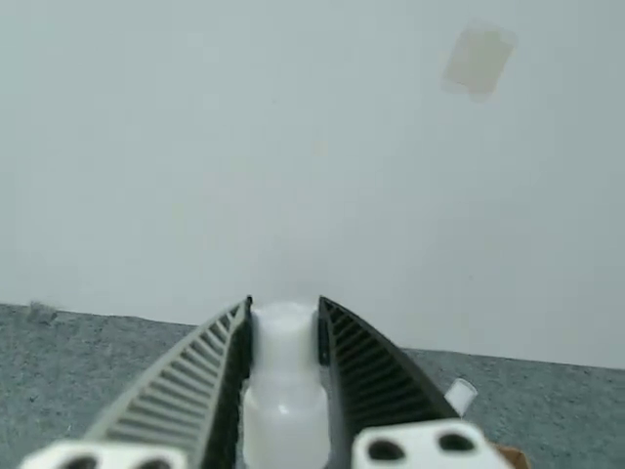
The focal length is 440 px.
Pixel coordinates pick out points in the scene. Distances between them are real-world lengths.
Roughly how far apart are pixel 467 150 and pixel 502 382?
30.5cm

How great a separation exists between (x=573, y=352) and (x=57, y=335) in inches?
27.06

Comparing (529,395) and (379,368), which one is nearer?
(379,368)

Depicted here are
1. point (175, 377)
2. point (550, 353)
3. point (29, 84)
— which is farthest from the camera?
point (550, 353)

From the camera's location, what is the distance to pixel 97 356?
1.516 ft

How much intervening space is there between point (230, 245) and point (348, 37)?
10.37 inches

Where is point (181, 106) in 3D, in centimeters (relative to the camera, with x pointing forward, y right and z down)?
(45.6, -13.4, -13.6)

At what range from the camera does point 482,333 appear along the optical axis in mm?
627

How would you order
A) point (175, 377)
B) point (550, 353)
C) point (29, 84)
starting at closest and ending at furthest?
point (175, 377)
point (29, 84)
point (550, 353)

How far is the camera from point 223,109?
1.514ft

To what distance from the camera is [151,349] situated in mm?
485

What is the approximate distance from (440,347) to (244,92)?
0.432 metres

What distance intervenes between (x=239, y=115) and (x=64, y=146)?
187 millimetres

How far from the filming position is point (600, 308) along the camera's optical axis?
0.622 meters

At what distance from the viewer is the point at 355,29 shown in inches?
17.25

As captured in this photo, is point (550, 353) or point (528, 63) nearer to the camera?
point (528, 63)

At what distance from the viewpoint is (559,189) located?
536mm

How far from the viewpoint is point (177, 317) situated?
0.563m

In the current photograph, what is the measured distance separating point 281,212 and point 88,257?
0.766 ft

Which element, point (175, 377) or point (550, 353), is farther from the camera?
point (550, 353)

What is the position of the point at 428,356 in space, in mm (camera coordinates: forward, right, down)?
(588, 155, 157)

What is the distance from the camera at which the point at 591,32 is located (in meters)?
0.458

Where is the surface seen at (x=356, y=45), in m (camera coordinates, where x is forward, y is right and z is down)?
(0.445, 0.046, -0.193)
